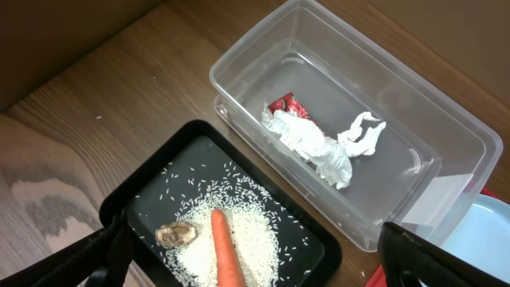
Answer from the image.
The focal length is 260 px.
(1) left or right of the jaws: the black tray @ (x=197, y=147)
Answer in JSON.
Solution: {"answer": "left"}
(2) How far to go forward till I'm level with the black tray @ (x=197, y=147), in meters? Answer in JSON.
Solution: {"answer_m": 0.279}
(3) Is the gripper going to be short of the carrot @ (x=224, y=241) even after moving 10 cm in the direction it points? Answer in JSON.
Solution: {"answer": true}
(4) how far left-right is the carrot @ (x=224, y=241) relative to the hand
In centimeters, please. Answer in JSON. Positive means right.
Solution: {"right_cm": -4.0}
